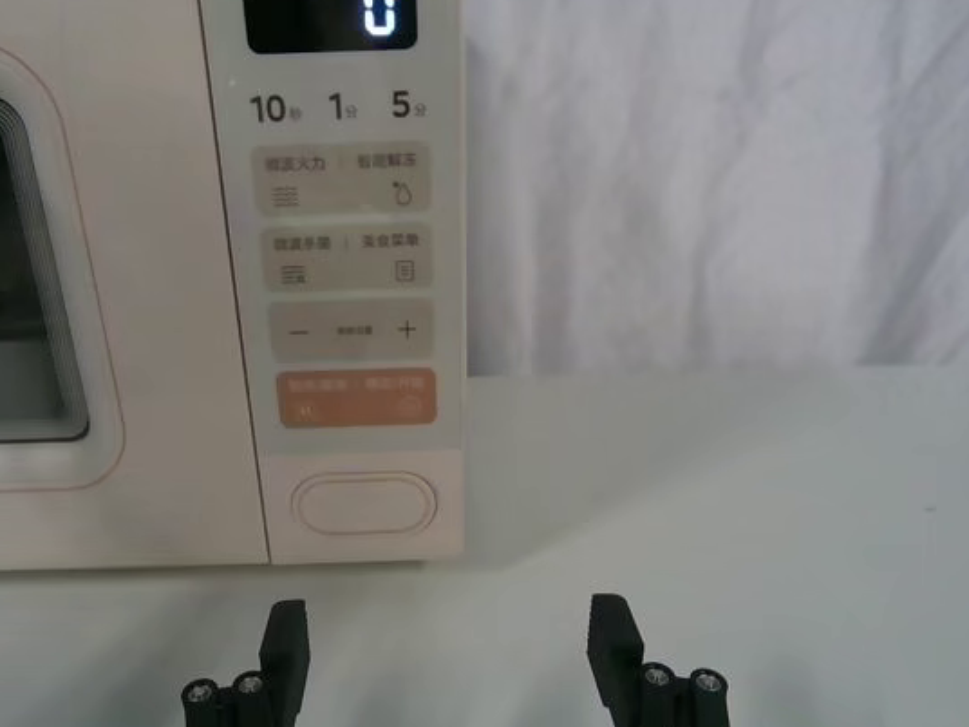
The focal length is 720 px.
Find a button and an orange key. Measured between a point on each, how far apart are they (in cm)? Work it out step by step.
Button: at (364, 503), depth ≈ 27.9 cm
Orange key: at (364, 398), depth ≈ 26.2 cm
Difference across the image ≈ 4.1 cm
Depth difference = 27.9 - 26.2 = 1.7 cm
Total distance = √(difference across the image² + depth difference²) = √(4.1² + 1.7²) = 4.4 cm
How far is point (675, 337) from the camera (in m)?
0.576
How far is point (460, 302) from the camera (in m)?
0.249
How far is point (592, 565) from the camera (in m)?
0.311
